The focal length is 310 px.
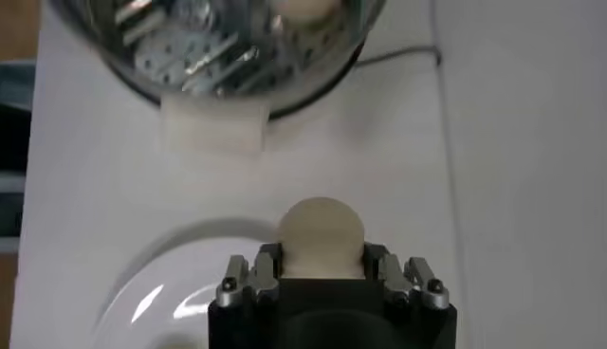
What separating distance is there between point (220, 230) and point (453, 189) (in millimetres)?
365

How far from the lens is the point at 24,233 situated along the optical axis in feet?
1.333

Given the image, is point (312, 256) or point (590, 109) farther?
point (590, 109)

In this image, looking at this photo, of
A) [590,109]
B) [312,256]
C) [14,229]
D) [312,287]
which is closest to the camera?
[312,287]

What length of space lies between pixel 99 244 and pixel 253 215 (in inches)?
8.26

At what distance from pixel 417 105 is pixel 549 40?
30.4 centimetres

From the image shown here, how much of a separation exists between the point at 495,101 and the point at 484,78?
1.75 inches

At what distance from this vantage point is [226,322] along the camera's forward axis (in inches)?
5.27

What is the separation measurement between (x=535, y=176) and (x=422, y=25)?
32.4 cm

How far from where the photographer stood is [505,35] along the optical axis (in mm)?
559

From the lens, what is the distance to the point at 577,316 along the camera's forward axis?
0.492 m

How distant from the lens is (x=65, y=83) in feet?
1.458

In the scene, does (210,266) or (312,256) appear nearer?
(312,256)

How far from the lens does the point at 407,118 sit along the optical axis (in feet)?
1.664

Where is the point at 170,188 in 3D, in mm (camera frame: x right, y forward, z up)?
(-195, 441, -18)

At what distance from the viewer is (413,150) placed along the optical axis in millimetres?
499

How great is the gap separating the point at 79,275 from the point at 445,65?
0.640m

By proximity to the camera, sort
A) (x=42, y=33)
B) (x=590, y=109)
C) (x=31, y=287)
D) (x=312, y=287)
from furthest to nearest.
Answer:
1. (x=590, y=109)
2. (x=42, y=33)
3. (x=31, y=287)
4. (x=312, y=287)

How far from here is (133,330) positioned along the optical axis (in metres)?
0.400

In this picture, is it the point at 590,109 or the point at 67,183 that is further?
the point at 590,109

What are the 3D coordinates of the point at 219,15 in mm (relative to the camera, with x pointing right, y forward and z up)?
(-97, 341, 177)

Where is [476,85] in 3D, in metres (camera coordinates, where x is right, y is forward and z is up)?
(0.293, 0.533, 0.156)

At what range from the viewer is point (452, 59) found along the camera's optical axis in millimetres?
535
